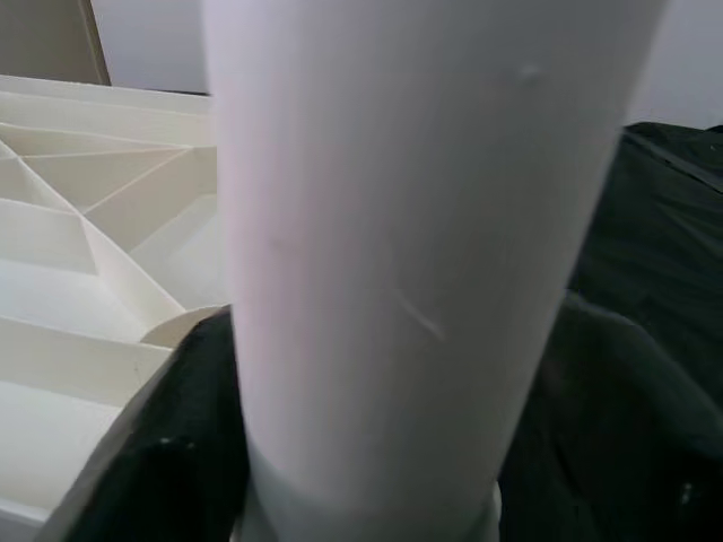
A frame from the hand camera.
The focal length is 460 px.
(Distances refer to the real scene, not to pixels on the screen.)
The distance from pixel (321, 519) to pixel (447, 140) is 4.9 centimetres.
From pixel (424, 130) to pixel (555, 111) it is 1.3 centimetres.
The distance separating pixel (358, 508) and pixel (182, 353) is roughly 3.2 centimetres.
Pixel (358, 508) sits 5.7 centimetres from the camera.
The distance between the lens and pixel (447, 140) is 4.6 centimetres.
Pixel (555, 111) appears at a camera distance of 4.5 centimetres.
Looking through the camera, pixel (433, 78) is about 4.3 centimetres away.
